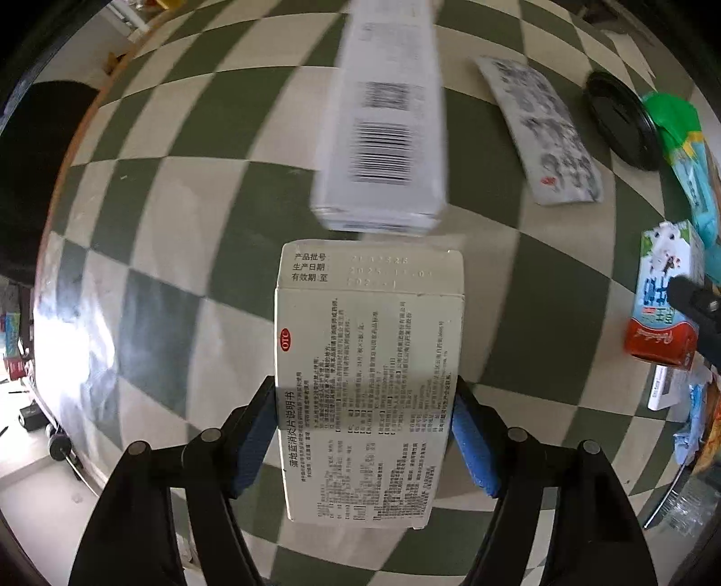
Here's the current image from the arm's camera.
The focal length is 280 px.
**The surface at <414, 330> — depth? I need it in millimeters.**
~97 mm

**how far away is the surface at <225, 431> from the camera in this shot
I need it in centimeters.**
~7.3 cm

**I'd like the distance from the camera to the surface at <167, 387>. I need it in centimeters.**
~15.6 cm

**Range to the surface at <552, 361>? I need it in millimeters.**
~134 mm

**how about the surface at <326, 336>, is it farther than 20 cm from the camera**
nope

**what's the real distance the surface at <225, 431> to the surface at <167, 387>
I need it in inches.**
~5.1 in

